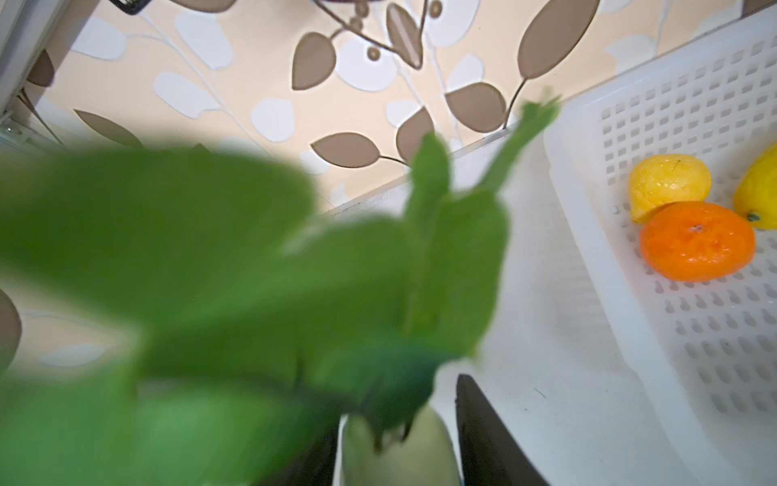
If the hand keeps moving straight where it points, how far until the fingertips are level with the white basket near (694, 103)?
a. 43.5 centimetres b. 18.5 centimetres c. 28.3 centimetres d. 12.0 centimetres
b

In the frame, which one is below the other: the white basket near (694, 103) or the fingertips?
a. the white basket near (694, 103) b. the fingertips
b

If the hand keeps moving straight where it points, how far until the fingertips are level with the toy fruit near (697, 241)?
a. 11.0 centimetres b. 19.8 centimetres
a

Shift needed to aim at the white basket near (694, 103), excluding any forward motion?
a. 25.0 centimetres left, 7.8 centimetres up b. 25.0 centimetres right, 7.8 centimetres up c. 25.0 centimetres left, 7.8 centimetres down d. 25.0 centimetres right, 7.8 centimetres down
b

